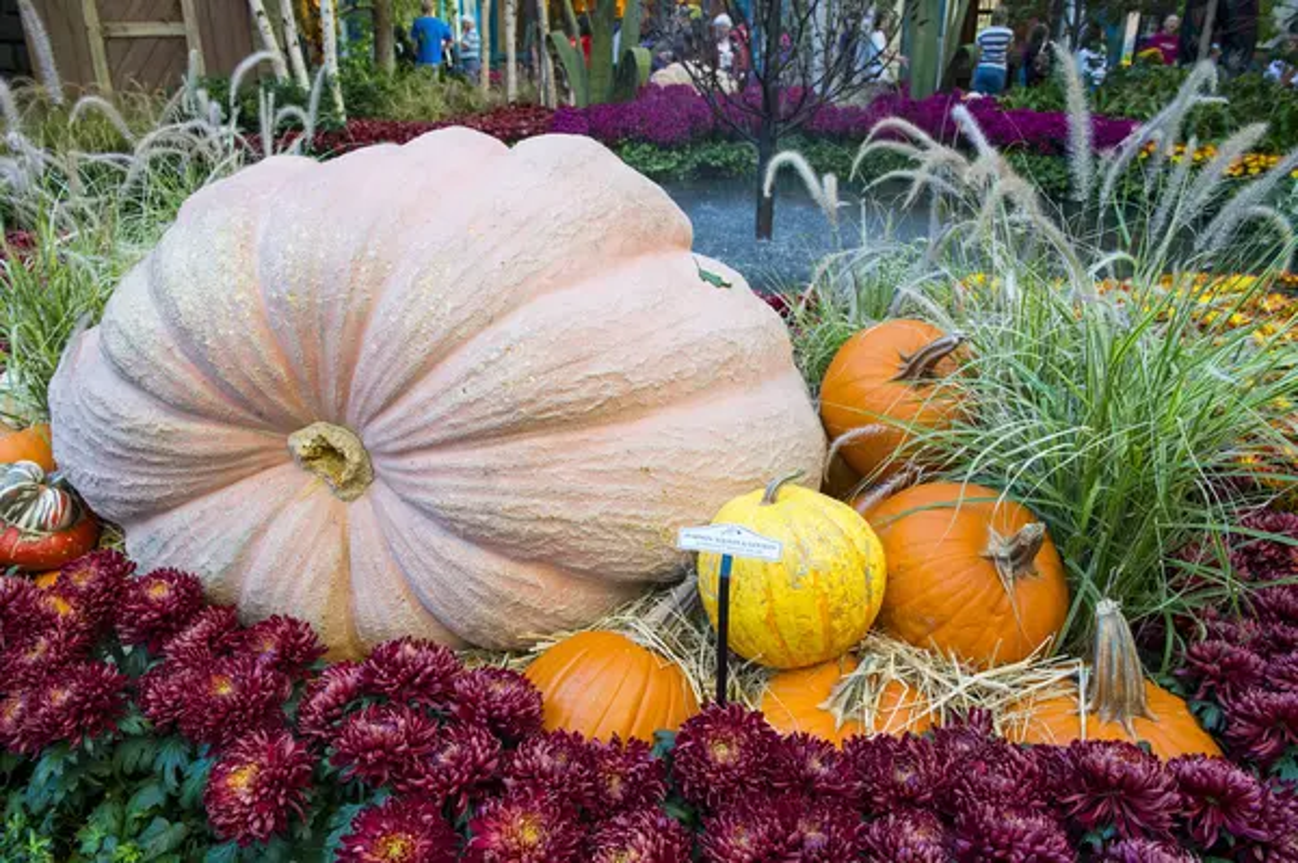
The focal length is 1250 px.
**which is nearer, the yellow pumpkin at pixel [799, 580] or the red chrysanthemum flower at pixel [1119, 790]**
In the comparison between the yellow pumpkin at pixel [799, 580] and the red chrysanthemum flower at pixel [1119, 790], the closer to the camera is the red chrysanthemum flower.

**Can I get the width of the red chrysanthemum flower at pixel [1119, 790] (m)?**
In reality, the red chrysanthemum flower at pixel [1119, 790] is 0.090 meters wide.

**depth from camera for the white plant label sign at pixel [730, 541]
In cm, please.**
The distance between the lens and the white plant label sign at pixel [730, 541] is 133.6 centimeters.

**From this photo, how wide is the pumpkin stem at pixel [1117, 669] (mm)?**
From the image, the width of the pumpkin stem at pixel [1117, 669] is estimated at 58 millimeters.

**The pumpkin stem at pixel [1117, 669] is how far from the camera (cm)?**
Relative to the camera, the pumpkin stem at pixel [1117, 669] sits at a depth of 145.5 centimeters.

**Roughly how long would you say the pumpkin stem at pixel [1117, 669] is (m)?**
The length of the pumpkin stem at pixel [1117, 669] is about 0.161 meters.

